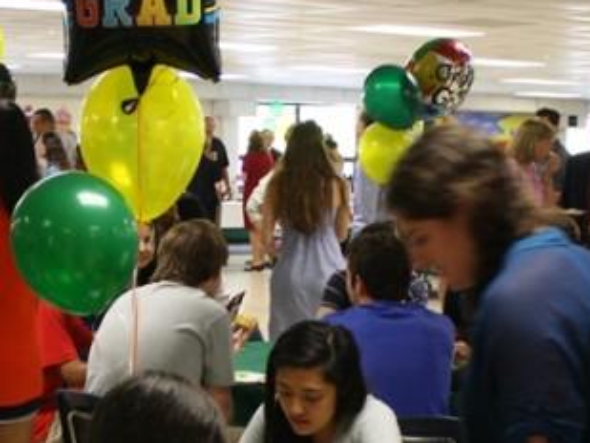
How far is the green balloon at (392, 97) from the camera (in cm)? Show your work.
Endpoints: (392, 63), (392, 129)
True span ≈ 32.7 cm
Apparent span = 129 − 63 = 66 px
Focal length ≈ 1480 px
Distance = focal length × true span ÷ apparent span = 1480 × 32.7 ÷ 66 = 733.3 cm
